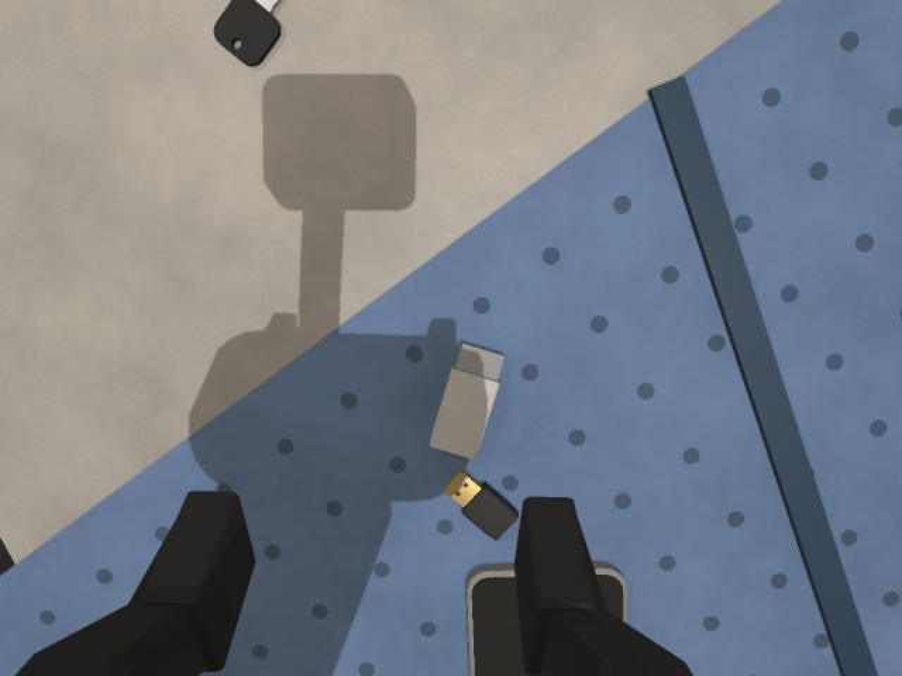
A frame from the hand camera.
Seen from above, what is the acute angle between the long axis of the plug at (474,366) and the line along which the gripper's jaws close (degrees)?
75

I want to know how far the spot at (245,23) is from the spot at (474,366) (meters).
0.166

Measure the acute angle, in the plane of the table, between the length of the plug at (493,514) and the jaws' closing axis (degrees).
40

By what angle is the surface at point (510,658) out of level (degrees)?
0

